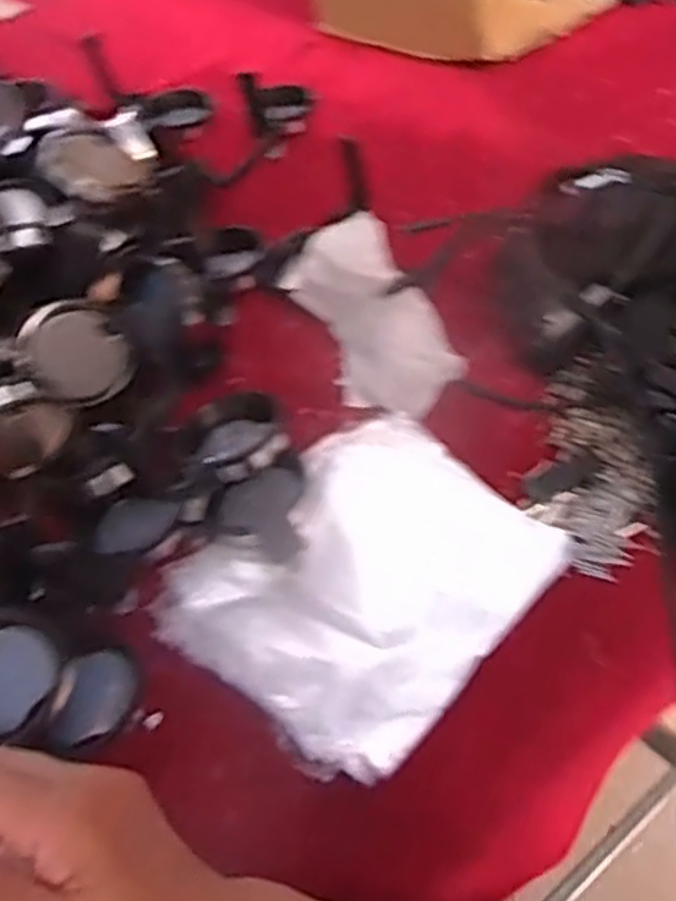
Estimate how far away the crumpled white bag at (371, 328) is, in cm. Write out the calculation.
Opposite edges: (316, 231), (423, 417)
Real size: about 15.7 cm
Size in pixels = sqrt((423 - 316)^2 + (417 - 231)^2) = 215 px
Focal length: about 850 px
Depth = focal length * real size / size in pixels = 850 * 15.7 / 215 = 62.1 cm
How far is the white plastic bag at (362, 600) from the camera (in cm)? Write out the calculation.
Opposite edges: (459, 461), (255, 705)
Real size: about 19.0 cm
Size in pixels = sqrt((459 - 255)^2 + (705 - 461)^2) = 318 px
Depth = focal length * real size / size in pixels = 850 * 19.0 / 318 = 50.8 cm
